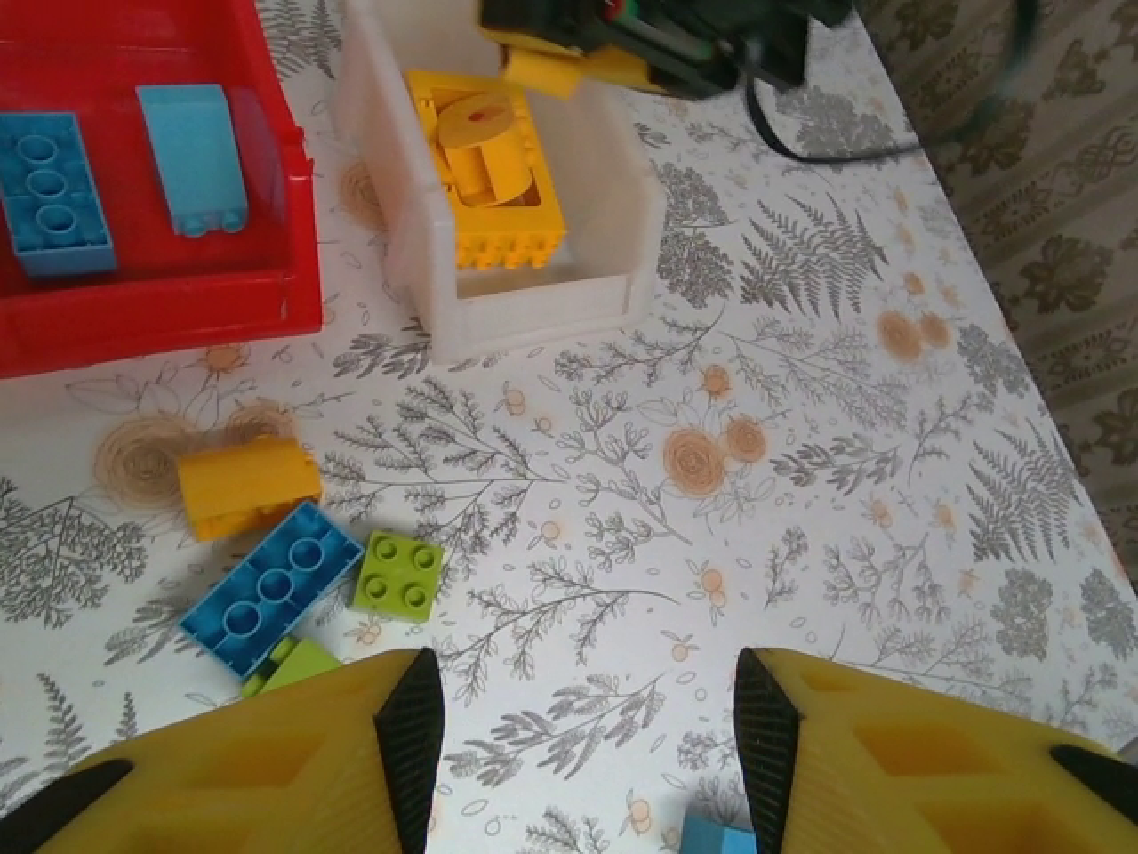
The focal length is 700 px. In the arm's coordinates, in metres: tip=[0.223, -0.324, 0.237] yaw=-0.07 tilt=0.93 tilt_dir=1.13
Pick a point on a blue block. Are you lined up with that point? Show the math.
Blue block: at (271, 588)
Where the gripper would land if lowered straight down: (350, 702)
Gap right in the image: about -0.036 m
Gap up in the image: about 0.041 m
Image right, in the arm's axes = (cos(yaw), sin(yaw)) = (cos(-0.07), sin(-0.07)) = (0.998, -0.070)
Image up, in the arm's axes = (-sin(yaw), cos(yaw)) = (0.070, 0.998)
Move = gap right * image right + gap up * image up = -0.036 * (0.998, -0.070) + 0.041 * (0.070, 0.998) = (-0.033, 0.043) m
Goal = tip + move = (0.223, -0.324) + (-0.033, 0.043) = (0.190, -0.281) m
Length of the move = sqrt((-0.033)^2 + 0.043^2) = 0.054 m
Lined up (within 0.02 m)? 0.054 >= 0.02, so no
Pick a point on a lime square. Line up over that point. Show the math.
Lime square: at (399, 575)
Where the gripper would land if lowered straight down: (350, 702)
Gap right in the image: about 0.012 m
Gap up in the image: about 0.049 m
Image right, in the arm's axes = (cos(yaw), sin(yaw)) = (cos(-0.07), sin(-0.07)) = (0.998, -0.070)
Image up, in the arm's axes = (-sin(yaw), cos(yaw)) = (0.070, 0.998)
Move = gap right * image right + gap up * image up = 0.012 * (0.998, -0.070) + 0.049 * (0.070, 0.998) = (0.015, 0.048) m
Goal = tip + move = (0.223, -0.324) + (0.015, 0.048) = (0.238, -0.276) m
Length of the move = sqrt(0.015^2 + 0.048^2) = 0.050 m
Lined up to begin with (within 0.02 m)? 0.050 >= 0.02, so no
